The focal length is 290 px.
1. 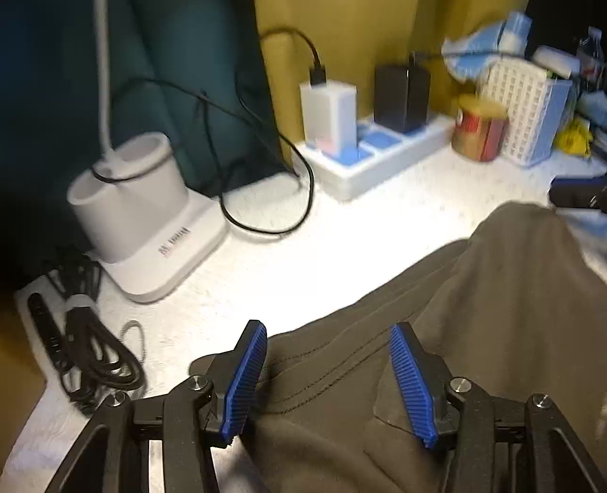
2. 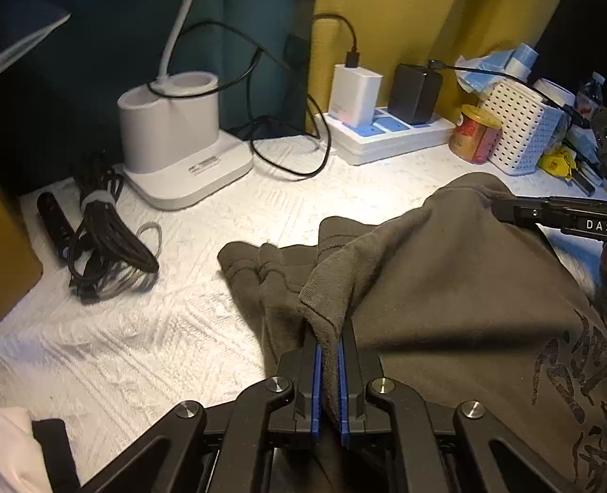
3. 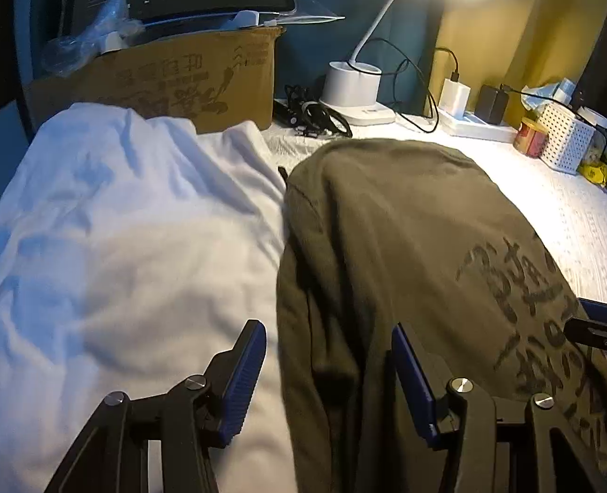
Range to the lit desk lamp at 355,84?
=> Its depth is about 14.7 in.
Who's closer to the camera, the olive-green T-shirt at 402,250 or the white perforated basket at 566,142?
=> Pretty sure it's the olive-green T-shirt.
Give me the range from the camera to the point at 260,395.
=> The camera is 4.9 in from the point at 260,395.
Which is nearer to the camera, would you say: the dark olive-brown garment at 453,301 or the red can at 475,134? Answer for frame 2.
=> The dark olive-brown garment, I think.
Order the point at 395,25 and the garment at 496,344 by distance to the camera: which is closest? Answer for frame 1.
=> The garment at 496,344 is in front.
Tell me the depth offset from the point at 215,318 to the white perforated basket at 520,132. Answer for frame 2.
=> Around 4.7 in deeper.
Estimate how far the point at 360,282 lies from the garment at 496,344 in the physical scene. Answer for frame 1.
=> I get 3.6 in.
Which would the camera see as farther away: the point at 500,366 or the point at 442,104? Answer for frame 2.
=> The point at 442,104 is further.
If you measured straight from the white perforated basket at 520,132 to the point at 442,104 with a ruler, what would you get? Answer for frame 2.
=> My estimate is 4.6 in.
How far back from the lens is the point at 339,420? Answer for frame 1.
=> Its depth is about 4.3 in.
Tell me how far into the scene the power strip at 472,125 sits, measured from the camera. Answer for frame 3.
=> 15.3 in from the camera.
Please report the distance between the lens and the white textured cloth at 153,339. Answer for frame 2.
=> Looks like 5.2 in.
